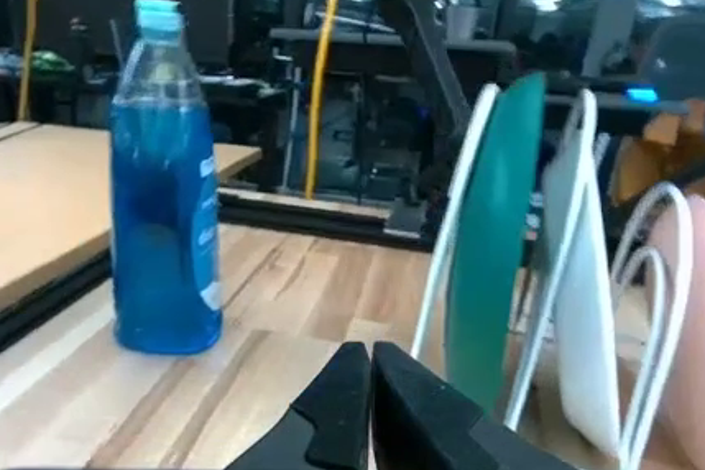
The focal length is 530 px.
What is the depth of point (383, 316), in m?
0.551
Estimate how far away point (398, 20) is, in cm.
71.5
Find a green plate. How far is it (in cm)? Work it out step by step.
Position in the image: (490, 229)
Endpoints: (457, 234), (521, 244)
Size in the image = √((521 − 457)² + (244 − 234)²) = 65 px
Actual size ≈ 3.6 cm
Distance from the camera = focal length × actual size / size in the image = 530 × 3.6 / 65 = 29.4 cm
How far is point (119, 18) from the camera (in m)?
2.380
